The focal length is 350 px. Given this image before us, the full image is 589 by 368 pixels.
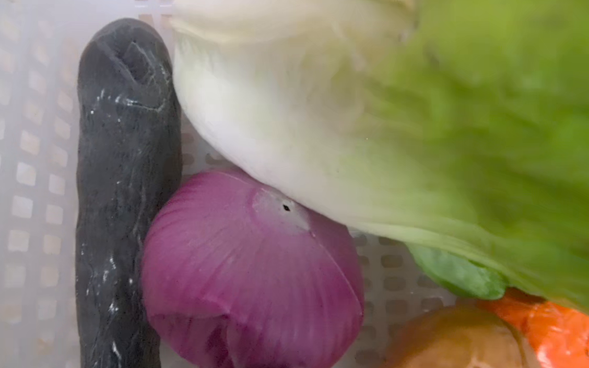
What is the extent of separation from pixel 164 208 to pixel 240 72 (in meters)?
0.05

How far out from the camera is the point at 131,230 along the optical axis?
110mm

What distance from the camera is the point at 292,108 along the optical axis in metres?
0.10

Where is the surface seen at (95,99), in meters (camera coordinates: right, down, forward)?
(-0.070, -0.028, 0.116)

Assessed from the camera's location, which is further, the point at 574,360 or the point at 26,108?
the point at 574,360

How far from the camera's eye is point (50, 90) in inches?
4.45

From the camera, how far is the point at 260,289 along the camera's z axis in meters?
0.10

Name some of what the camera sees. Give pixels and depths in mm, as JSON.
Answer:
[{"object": "dark cucumber", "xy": [122, 229], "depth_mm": 109}, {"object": "purple onion", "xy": [253, 277], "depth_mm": 96}]

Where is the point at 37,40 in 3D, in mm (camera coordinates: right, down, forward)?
(-86, -45, 107)

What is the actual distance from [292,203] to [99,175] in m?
0.07

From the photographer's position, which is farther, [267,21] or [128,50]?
[128,50]

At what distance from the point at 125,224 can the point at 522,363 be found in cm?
13.0

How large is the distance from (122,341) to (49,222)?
47 millimetres

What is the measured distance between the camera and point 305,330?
0.314 feet

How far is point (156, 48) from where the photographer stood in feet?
0.41

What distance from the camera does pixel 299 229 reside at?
4.23 inches

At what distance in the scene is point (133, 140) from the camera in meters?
0.12
